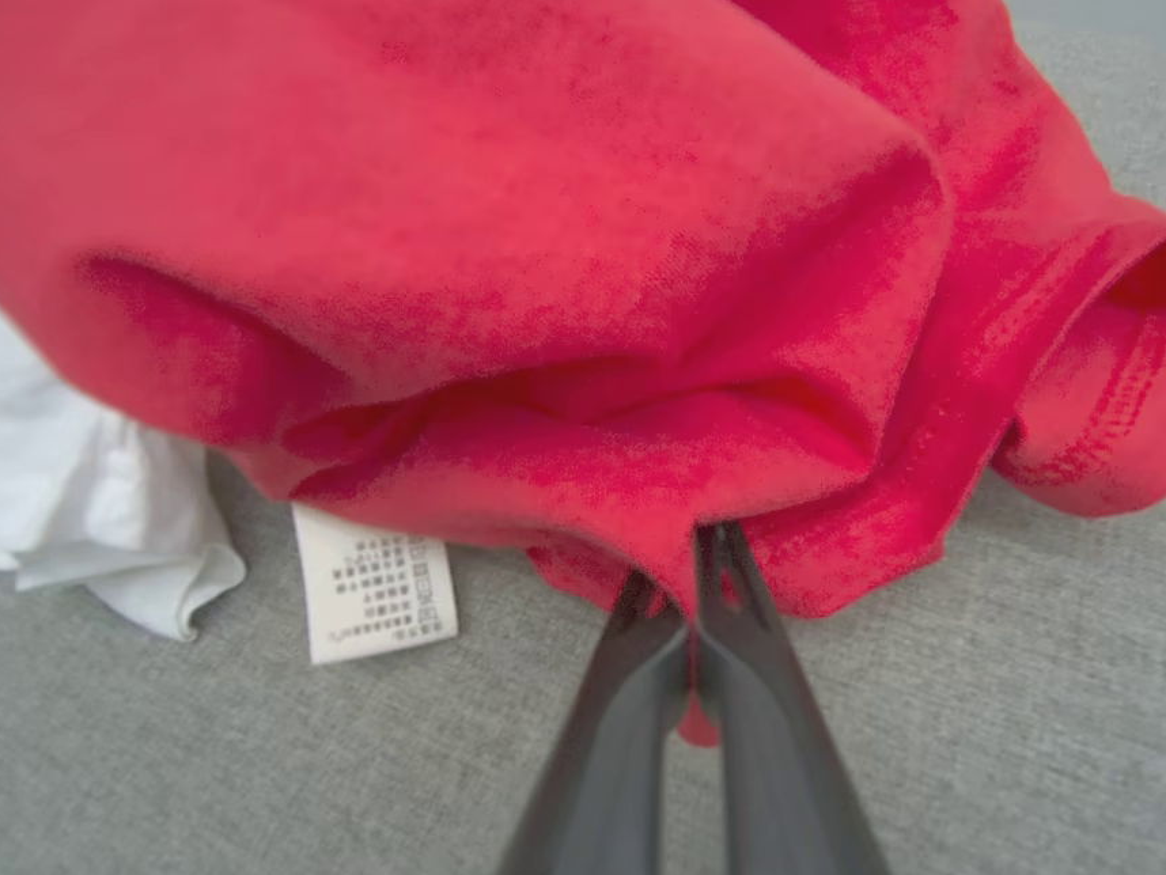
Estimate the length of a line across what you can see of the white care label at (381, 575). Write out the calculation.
Physical size ~ 2.6 cm
Opposite edges: (304, 585), (448, 568)
Size in pixels = sqrt((448 - 304)**2 + (585 - 568)**2) = 145 px
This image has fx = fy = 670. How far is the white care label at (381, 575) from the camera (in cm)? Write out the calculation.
Distance = focal length * physical size / size in pixels = 670 * 2.6 / 145 = 12.0 cm
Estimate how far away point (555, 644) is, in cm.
13.1
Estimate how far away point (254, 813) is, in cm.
12.3
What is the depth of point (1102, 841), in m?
0.106
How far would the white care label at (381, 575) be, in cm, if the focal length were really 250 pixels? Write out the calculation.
Distance = focal length * physical size / size in pixels = 250 * 2.6 / 145 = 4.5 cm
